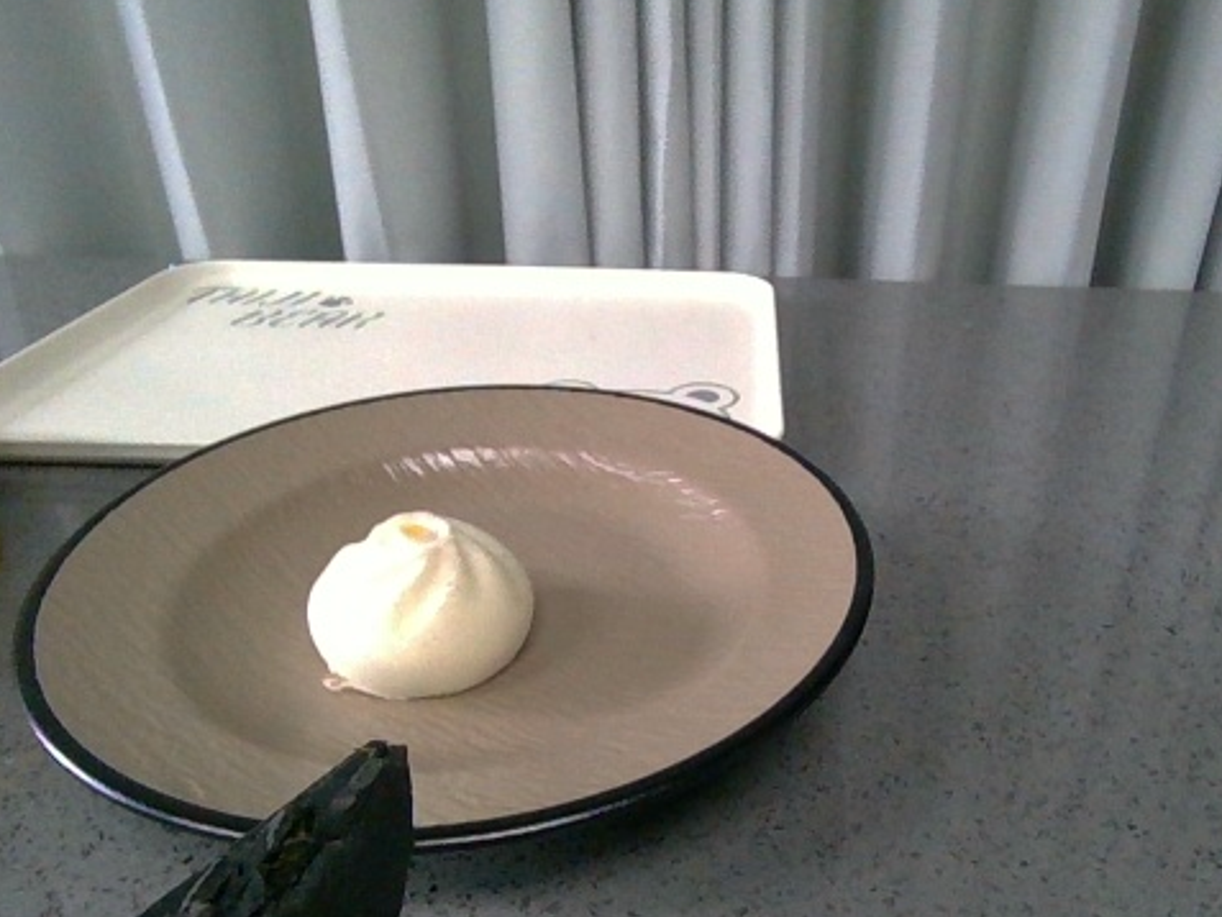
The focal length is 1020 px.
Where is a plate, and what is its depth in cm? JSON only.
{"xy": [700, 564], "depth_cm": 32.1}
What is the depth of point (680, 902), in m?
0.242
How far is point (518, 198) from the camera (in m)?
0.686
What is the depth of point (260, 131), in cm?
68.6
